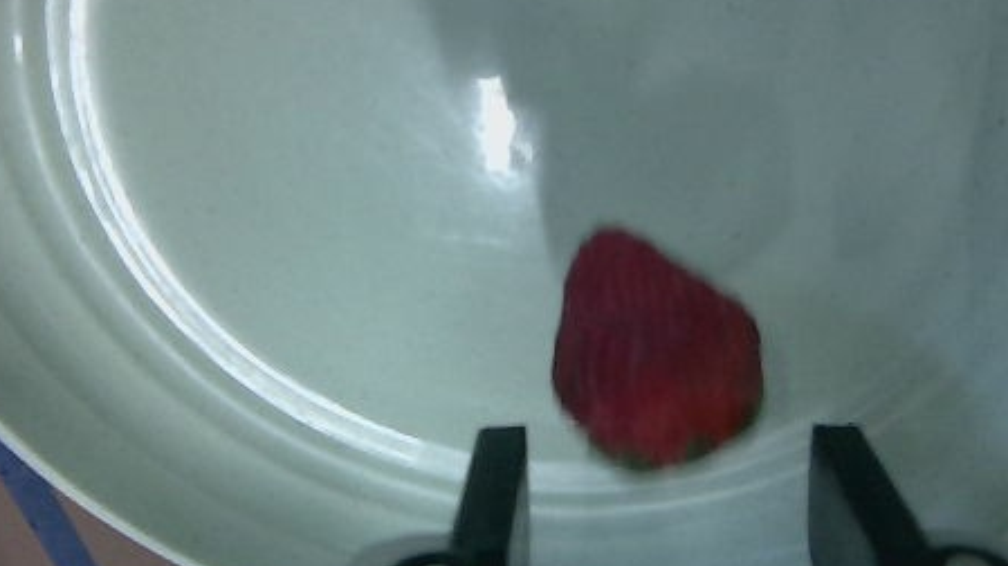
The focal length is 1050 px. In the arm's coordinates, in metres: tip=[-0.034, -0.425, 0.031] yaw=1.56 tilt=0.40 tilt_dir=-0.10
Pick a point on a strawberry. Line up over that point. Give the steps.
Strawberry: at (656, 371)
Where the gripper would land: (672, 477)
Offset right in the image ≈ -0.003 m
Offset up in the image ≈ 0.019 m
Image right, in the arm's axes = (cos(yaw), sin(yaw)) = (cos(1.56), sin(1.56)) = (0.011, 1.000)
Image up, in the arm's axes = (-sin(yaw), cos(yaw)) = (-1.000, 0.011)
Move = offset right × image right + offset up × image up = -0.003 × (0.011, 1.000) + 0.019 × (-1.000, 0.011) = (-0.019, -0.003) m
Goal = tip + move = (-0.034, -0.425) + (-0.019, -0.003) = (-0.053, -0.428) m
Distance to move = √((-0.019)² + (-0.003)²) = 0.019 m
Already lined up (within 0.02 m)? 0.019 < 0.02, so yes
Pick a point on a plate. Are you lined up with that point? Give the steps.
Plate: at (288, 16)
Where the gripper would land: (672, 477)
Offset right in the image ≈ -0.055 m
Offset up in the image ≈ 0.064 m
Image right, in the arm's axes = (cos(yaw), sin(yaw)) = (cos(1.56), sin(1.56)) = (0.011, 1.000)
Image up, in the arm's axes = (-sin(yaw), cos(yaw)) = (-1.000, 0.011)
Move = offset right × image right + offset up × image up = -0.055 × (0.011, 1.000) + 0.064 × (-1.000, 0.011) = (-0.065, -0.054) m
Goal = tip + move = (-0.034, -0.425) + (-0.065, -0.054) = (-0.099, -0.479) m
Distance to move = √((-0.065)² + (-0.054)²) = 0.085 m
Lined up (within 0.02 m)? 0.085 ≥ 0.02, so no
